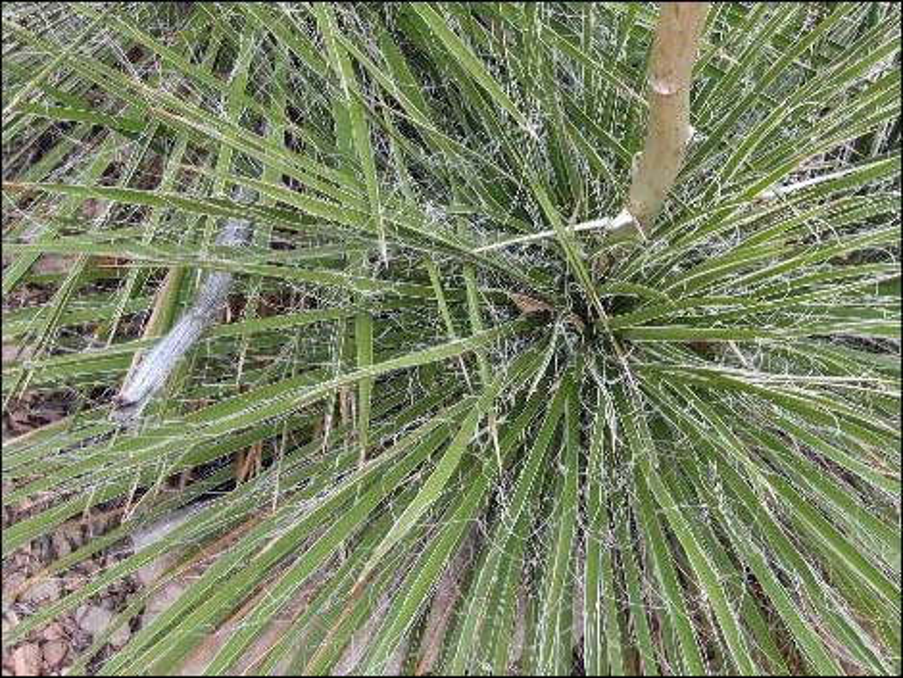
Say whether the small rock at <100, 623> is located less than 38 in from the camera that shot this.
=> no
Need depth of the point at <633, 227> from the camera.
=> 39.4 in
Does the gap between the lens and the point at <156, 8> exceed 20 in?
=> yes
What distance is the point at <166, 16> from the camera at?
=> 46.0 in
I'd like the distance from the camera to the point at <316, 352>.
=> 44.0 in
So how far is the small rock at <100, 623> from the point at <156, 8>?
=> 20.3 in
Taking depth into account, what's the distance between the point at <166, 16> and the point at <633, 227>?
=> 16.6 in
